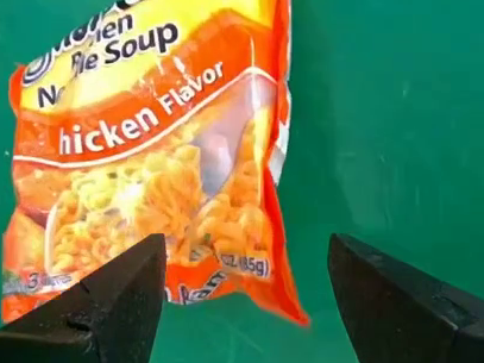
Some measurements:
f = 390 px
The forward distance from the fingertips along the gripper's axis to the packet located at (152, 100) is 2.7 centimeters.
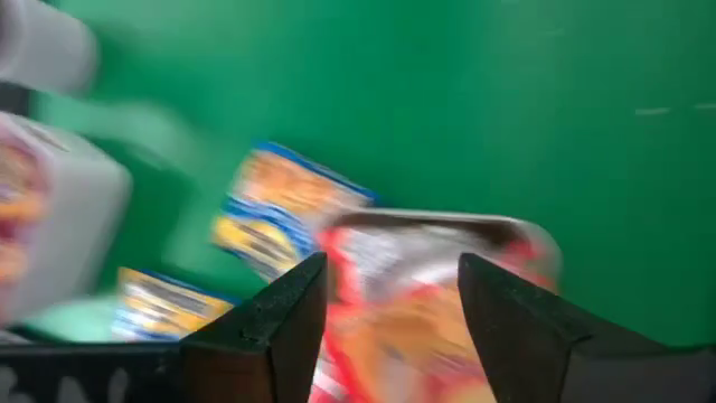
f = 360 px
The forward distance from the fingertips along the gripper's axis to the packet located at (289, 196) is 18.4 centimeters.
